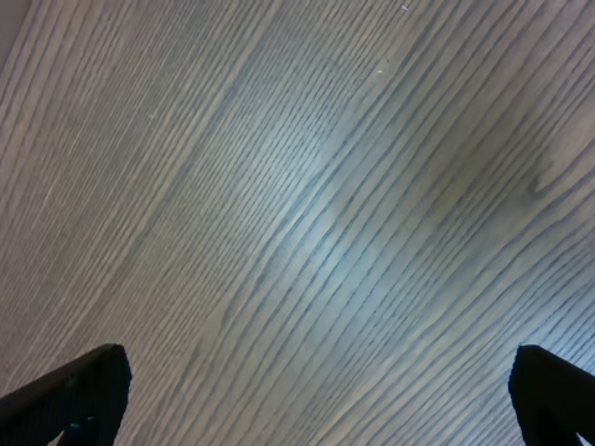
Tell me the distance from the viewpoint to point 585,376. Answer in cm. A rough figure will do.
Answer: 7 centimetres.
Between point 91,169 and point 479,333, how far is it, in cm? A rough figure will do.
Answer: 31 centimetres.
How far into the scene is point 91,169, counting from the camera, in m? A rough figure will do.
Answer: 0.32 metres.
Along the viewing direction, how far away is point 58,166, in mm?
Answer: 325 millimetres.
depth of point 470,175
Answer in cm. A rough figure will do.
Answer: 26 centimetres.
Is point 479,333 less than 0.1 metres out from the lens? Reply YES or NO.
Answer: NO.
